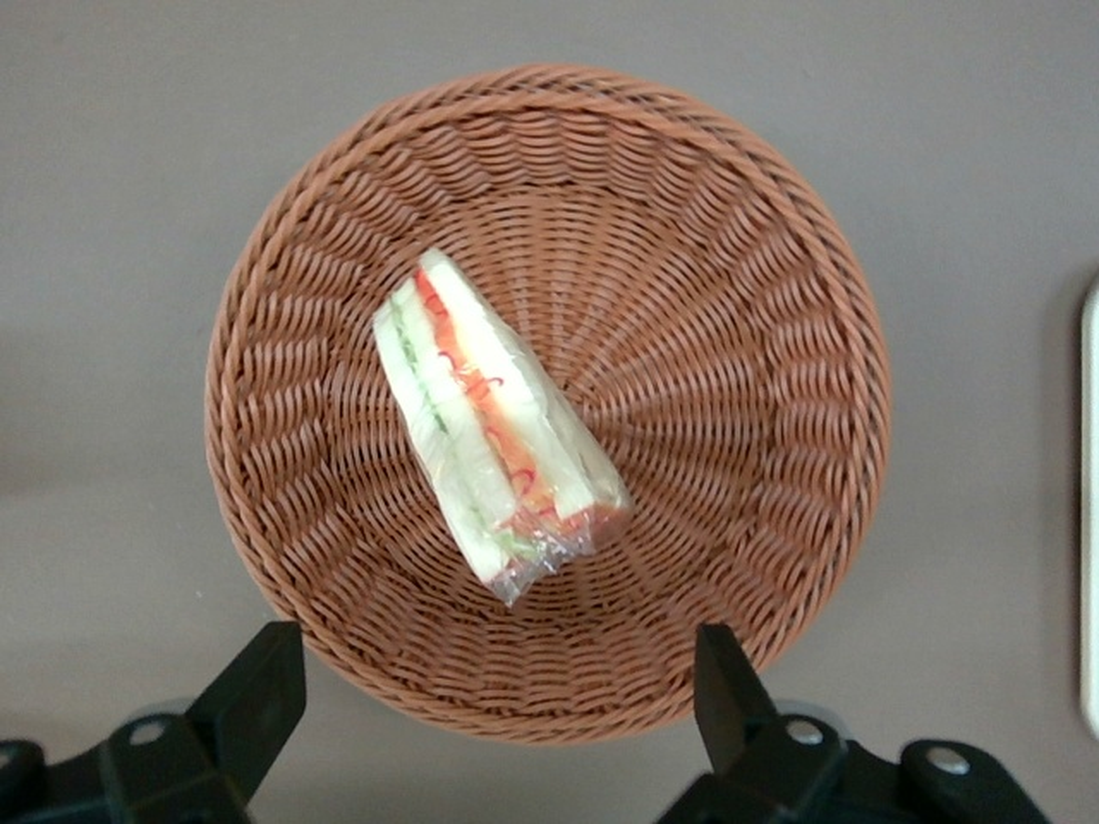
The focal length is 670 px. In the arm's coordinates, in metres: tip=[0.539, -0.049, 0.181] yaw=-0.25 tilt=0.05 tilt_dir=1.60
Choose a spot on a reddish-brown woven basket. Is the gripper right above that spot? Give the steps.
Reddish-brown woven basket: at (758, 344)
Where the gripper would land: (517, 568)
Gap right in the picture ≈ 0.109 m
Gap up in the picture ≈ 0.070 m
Picture right, in the arm's axes = (cos(yaw), sin(yaw)) = (cos(-0.25), sin(-0.25)) = (0.969, -0.247)
Picture up, in the arm's axes = (-sin(yaw), cos(yaw)) = (0.247, 0.969)
Move = gap right × picture right + gap up × picture up = 0.109 × (0.969, -0.247) + 0.070 × (0.247, 0.969) = (0.123, 0.041) m
Goal = tip + move = (0.539, -0.049) + (0.123, 0.041) = (0.662, -0.008) m
Length of the move = √(0.123² + 0.041²) = 0.130 m
Lined up (within 0.02 m)? 0.130 ≥ 0.02, so no
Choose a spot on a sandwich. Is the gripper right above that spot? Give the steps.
Sandwich: at (490, 421)
Where the gripper would land: (517, 568)
Gap right in the picture ≈ -0.010 m
Gap up in the picture ≈ 0.044 m
Picture right, in the arm's axes = (cos(yaw), sin(yaw)) = (cos(-0.25), sin(-0.25)) = (0.969, -0.247)
Picture up, in the arm's axes = (-sin(yaw), cos(yaw)) = (0.247, 0.969)
Move = gap right × picture right + gap up × picture up = -0.010 × (0.969, -0.247) + 0.044 × (0.247, 0.969) = (0.001, 0.045) m
Goal = tip + move = (0.539, -0.049) + (0.001, 0.045) = (0.540, -0.004) m
Length of the move = √(0.001² + 0.045²) = 0.045 m
Lined up (within 0.02 m)? 0.045 ≥ 0.02, so no
